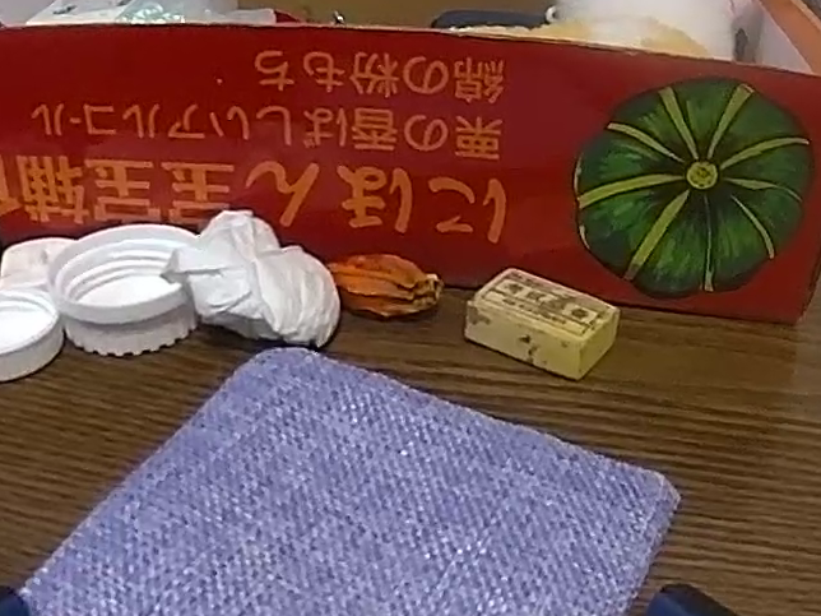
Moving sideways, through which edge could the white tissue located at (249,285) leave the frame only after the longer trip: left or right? right
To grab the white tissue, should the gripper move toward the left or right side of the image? left
